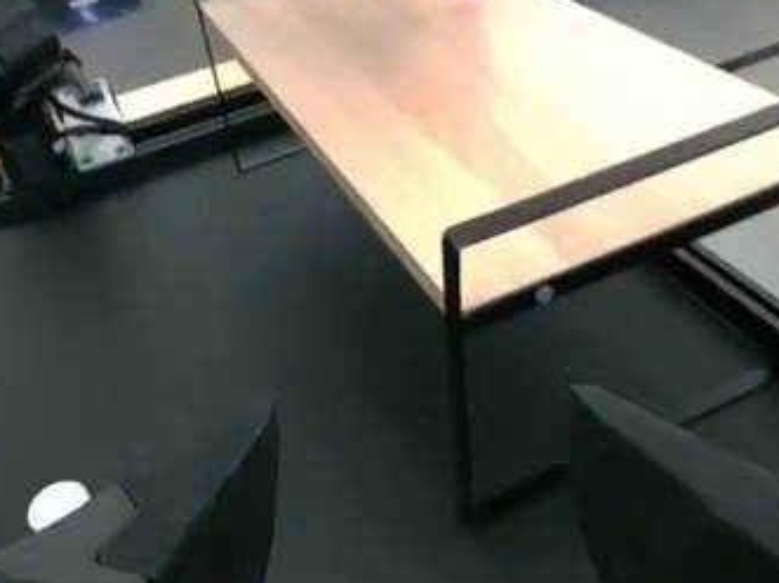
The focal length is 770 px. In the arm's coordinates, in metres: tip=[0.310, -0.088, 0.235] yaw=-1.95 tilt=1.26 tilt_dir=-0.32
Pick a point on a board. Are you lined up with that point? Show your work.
Board: at (535, 95)
Where the gripper would land, going straight down: below the image
Offset right in the image: about 0.069 m
Offset up in the image: about 0.287 m
Image right, in the arm's axes = (cos(yaw), sin(yaw)) = (cos(-1.95), sin(-1.95)) = (-0.370, -0.929)
Image up, in the arm's axes = (-sin(yaw), cos(yaw)) = (0.929, -0.370)
Move = offset right * image right + offset up * image up = 0.069 * (-0.370, -0.929) + 0.287 * (0.929, -0.370) = (0.241, -0.170) m
Target = tip + move = (0.310, -0.088) + (0.241, -0.170) = (0.551, -0.258) m
Length of the move = sqrt(0.241^2 + (-0.170)^2) = 0.295 m
Lined up (within 0.02 m)? 0.295 >= 0.02, so no
